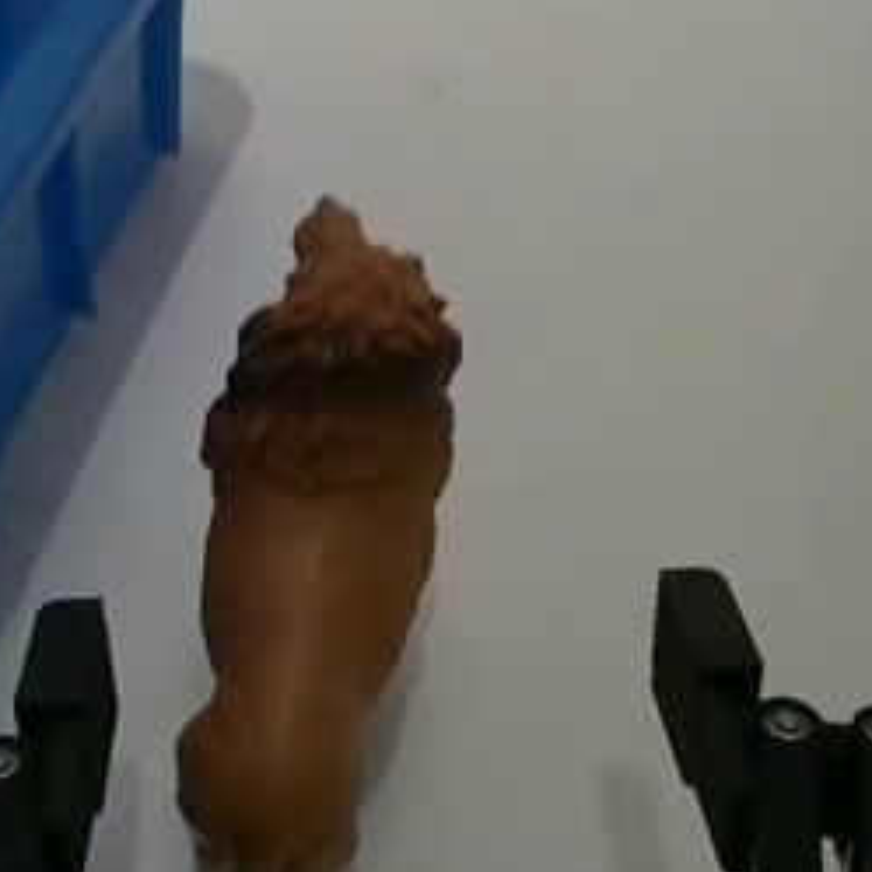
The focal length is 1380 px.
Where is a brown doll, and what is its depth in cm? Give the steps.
Position in the image: (316, 481)
Edges: (206, 551), (423, 589)
Span in the image = √((423 − 206)² + (589 − 551)²) = 220 px
Real span ≈ 3.0 cm
Depth = focal length × real span ÷ span in the image = 1380 × 3.0 ÷ 220 = 18.8 cm
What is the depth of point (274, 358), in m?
0.18
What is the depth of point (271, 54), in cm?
32.1
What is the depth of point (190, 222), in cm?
28.3
